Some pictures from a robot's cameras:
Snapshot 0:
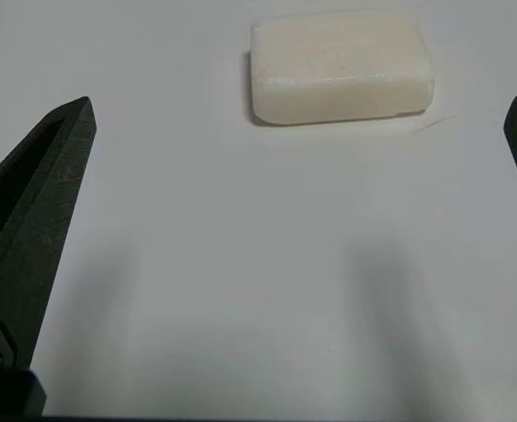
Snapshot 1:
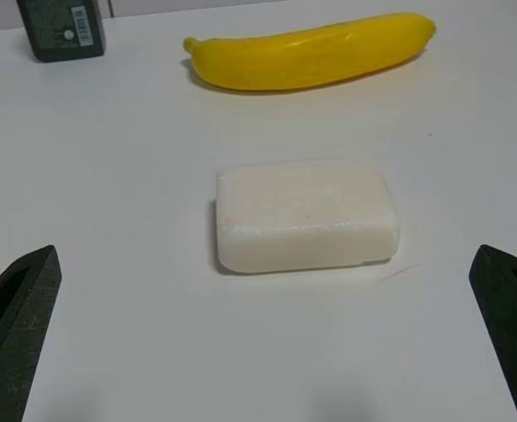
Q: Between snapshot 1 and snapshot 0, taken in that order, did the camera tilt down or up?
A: down
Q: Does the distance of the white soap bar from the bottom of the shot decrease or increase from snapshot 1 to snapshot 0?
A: increase
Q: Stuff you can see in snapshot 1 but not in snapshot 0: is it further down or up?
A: up
